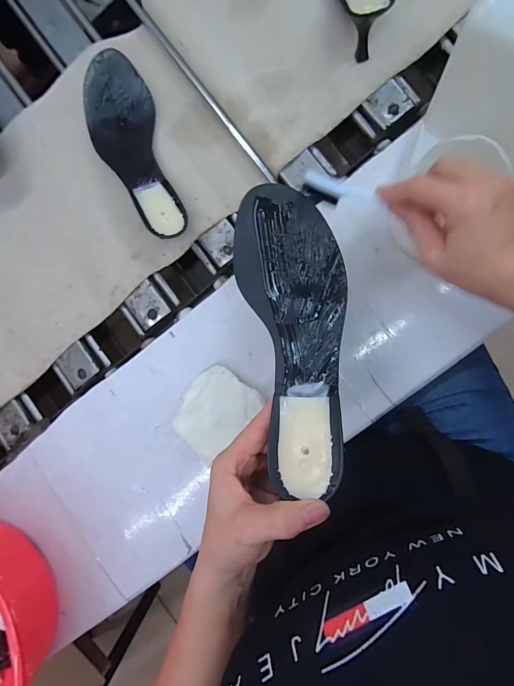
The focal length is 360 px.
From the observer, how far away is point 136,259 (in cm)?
48.9

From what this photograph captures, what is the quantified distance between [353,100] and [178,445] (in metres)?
0.479

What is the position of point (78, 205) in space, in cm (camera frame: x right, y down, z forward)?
(-24.7, -19.0, 49.7)

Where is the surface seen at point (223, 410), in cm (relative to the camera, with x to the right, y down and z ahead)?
(-3.8, 7.7, 40.8)

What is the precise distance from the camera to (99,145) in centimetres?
47.8

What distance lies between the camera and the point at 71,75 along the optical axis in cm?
49.1

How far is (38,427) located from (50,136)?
40.2 cm

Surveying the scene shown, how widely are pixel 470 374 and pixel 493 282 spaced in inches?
7.56

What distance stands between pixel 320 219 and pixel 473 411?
0.275m

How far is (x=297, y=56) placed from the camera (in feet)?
1.510

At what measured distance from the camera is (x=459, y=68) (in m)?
0.288

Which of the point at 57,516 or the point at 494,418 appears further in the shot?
the point at 57,516

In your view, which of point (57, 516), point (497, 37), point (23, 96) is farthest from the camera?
point (23, 96)

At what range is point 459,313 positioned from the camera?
385 mm

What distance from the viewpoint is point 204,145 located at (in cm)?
48.3

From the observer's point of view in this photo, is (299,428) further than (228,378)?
No

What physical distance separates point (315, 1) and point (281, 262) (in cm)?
37.7

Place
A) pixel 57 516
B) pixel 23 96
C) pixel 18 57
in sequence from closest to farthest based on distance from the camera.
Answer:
1. pixel 57 516
2. pixel 23 96
3. pixel 18 57

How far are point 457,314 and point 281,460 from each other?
26.2cm

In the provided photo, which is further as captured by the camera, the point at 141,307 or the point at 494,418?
the point at 141,307

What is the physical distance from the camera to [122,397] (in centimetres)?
44.8

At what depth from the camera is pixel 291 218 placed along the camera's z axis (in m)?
0.338

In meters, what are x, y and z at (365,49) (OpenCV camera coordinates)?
(0.130, -0.352, 0.429)
